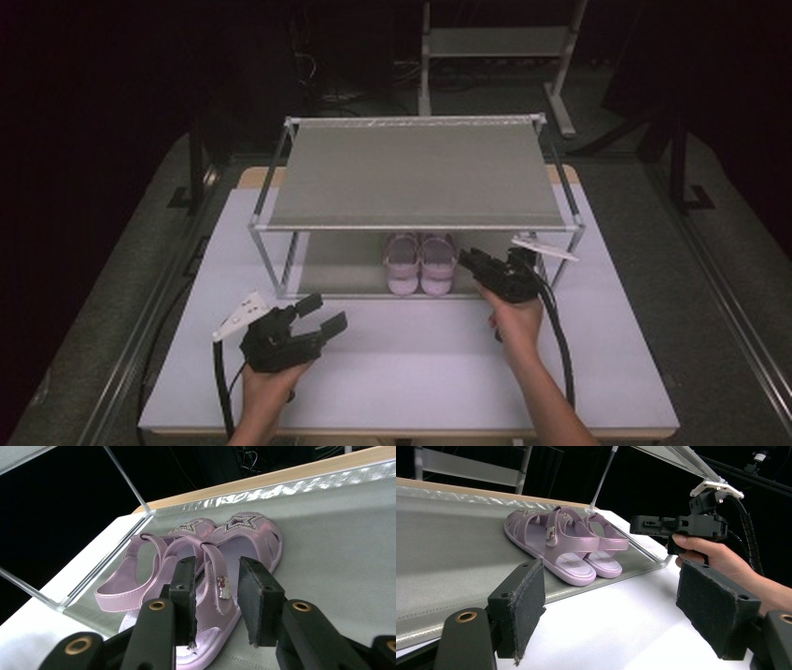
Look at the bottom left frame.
> What's the depth to the spot at pixel (30, 611)? In cm, please.
38.7
> Quick check: how far is the spot at pixel (30, 611) from the spot at pixel (125, 496)? In cm, please.
95.1
> If I'm looking through this camera, how far away is the spot at pixel (264, 467)? In cm, please.
130.0
